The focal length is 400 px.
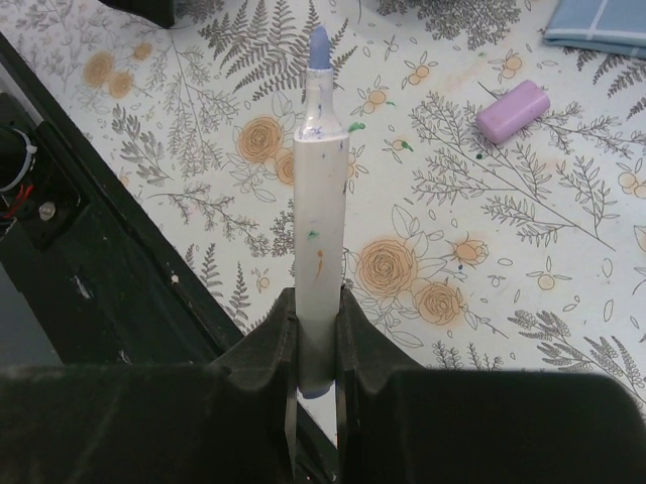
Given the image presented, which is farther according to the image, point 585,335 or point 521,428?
point 585,335

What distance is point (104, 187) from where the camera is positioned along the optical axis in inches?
14.55

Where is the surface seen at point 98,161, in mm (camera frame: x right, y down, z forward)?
(-215, -81, 376)

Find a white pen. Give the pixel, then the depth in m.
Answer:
(321, 202), 0.097 m

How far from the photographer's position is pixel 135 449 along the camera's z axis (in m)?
0.03

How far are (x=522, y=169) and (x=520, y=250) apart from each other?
0.05 metres

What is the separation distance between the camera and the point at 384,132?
287 mm

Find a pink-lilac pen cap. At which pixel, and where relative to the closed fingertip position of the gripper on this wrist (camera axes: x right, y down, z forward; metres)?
(513,111), offset (0.119, -0.103, 0.094)

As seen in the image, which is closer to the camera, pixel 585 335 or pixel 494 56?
pixel 585 335

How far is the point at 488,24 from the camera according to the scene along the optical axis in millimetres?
278

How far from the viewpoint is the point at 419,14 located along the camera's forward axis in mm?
296

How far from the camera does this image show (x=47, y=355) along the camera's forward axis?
35.0 centimetres

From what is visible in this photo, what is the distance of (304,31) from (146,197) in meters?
0.20

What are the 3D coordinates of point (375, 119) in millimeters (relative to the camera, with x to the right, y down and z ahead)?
(39, -94, 291)

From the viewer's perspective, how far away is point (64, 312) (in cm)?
35.3

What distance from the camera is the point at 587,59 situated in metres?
0.25

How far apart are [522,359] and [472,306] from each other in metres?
0.04

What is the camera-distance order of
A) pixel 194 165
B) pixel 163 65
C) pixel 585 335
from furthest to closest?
pixel 163 65 → pixel 194 165 → pixel 585 335

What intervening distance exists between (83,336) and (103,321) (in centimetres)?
2.4
